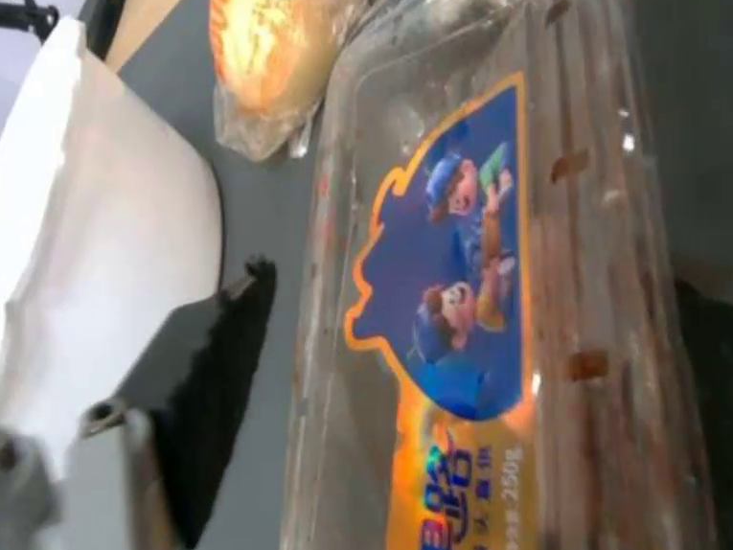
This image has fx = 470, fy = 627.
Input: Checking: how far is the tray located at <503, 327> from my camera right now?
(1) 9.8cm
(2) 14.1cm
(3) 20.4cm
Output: 1
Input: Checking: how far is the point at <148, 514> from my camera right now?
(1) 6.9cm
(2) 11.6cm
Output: 1
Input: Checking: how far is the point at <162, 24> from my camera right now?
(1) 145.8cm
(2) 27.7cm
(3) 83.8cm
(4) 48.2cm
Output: 4
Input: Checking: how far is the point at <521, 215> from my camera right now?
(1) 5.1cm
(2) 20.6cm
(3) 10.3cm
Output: 3
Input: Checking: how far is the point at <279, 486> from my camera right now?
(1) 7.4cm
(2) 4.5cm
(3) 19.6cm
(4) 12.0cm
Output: 3
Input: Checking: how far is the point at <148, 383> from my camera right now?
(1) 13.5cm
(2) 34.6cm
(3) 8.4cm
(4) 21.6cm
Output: 3
